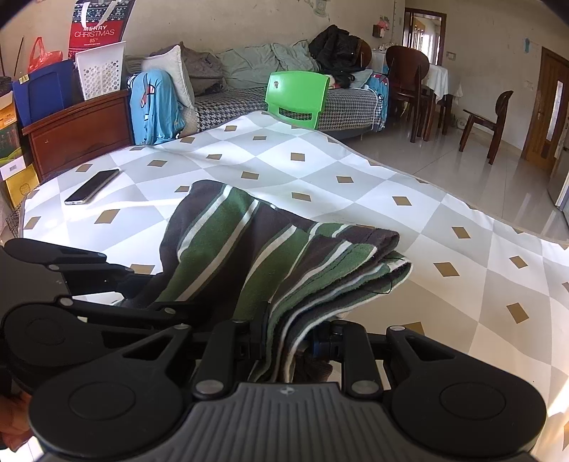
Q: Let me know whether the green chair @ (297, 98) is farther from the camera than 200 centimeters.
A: nope
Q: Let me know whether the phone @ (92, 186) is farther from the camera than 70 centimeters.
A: nope
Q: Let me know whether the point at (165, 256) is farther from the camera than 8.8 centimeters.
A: yep
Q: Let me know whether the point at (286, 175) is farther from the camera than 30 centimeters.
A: yep
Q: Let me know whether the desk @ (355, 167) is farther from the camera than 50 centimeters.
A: yep
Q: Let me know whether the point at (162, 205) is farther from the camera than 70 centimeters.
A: nope
